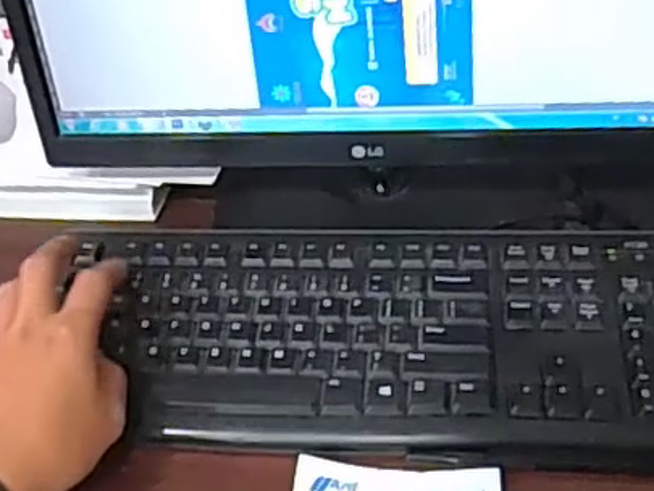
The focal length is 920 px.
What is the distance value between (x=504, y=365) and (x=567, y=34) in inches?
8.57

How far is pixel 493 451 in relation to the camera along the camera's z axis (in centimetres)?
49.4

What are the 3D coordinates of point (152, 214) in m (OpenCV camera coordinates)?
(-0.130, -0.025, 0.682)

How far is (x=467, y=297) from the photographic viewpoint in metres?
0.557

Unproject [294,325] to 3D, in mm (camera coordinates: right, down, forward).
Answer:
(-20, 45, 555)

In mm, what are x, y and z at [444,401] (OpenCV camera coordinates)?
(63, 82, 512)

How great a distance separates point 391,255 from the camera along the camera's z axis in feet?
1.925

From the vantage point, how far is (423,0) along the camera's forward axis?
1.691 ft

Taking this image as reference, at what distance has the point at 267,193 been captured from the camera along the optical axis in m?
0.663

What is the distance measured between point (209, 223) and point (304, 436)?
0.685ft

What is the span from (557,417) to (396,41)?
225 millimetres

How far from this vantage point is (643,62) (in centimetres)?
55.6

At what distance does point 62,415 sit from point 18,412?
0.021 meters

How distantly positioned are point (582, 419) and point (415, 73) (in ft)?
0.699

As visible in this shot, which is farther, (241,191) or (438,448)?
(241,191)

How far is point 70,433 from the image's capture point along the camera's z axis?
18.07 inches

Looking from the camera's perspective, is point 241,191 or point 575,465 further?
point 241,191

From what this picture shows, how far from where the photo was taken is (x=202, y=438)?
1.698 ft

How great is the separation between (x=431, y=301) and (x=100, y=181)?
25.8 centimetres

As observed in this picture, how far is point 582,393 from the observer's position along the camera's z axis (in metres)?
0.504
